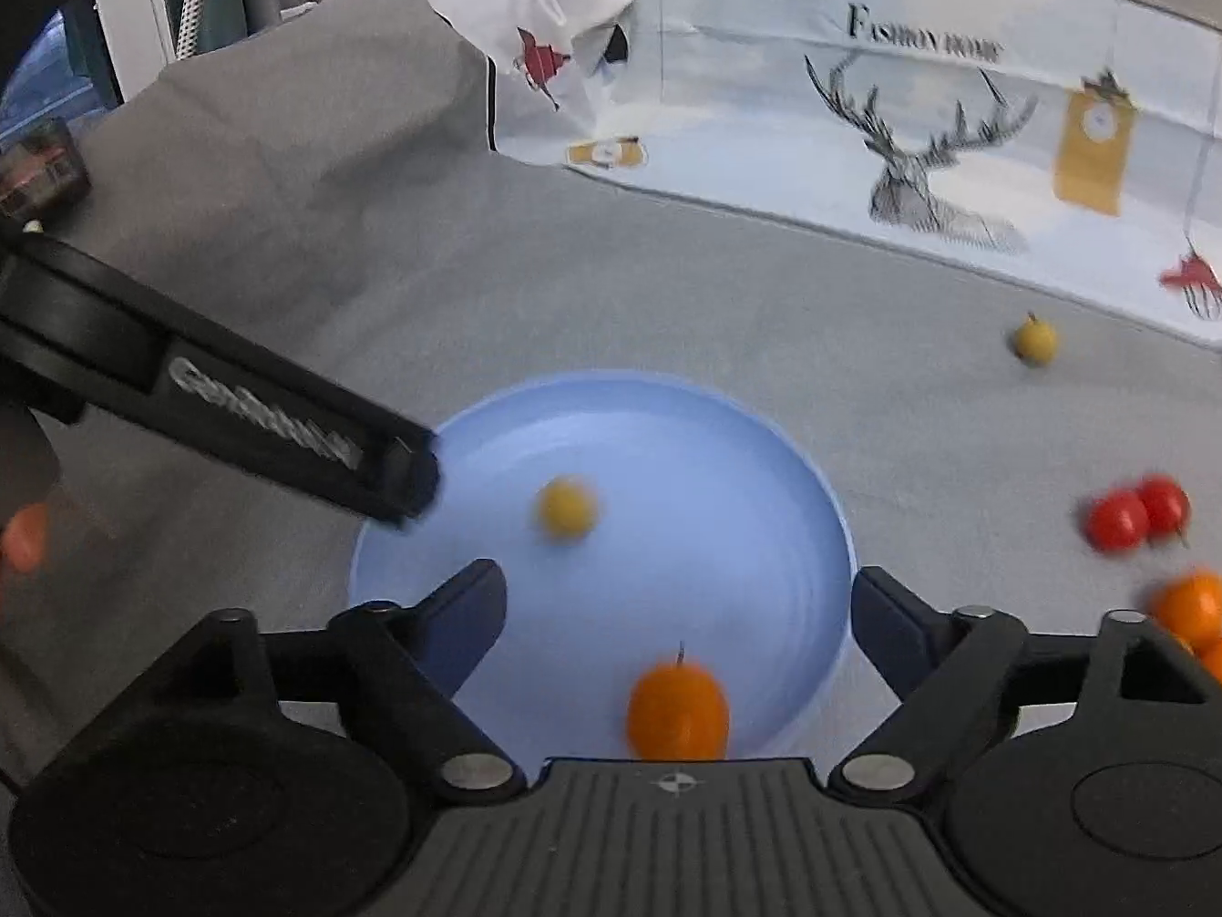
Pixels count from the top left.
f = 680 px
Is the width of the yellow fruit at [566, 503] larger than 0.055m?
no
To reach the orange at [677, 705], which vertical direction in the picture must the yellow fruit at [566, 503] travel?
down
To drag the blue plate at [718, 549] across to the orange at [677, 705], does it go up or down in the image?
down
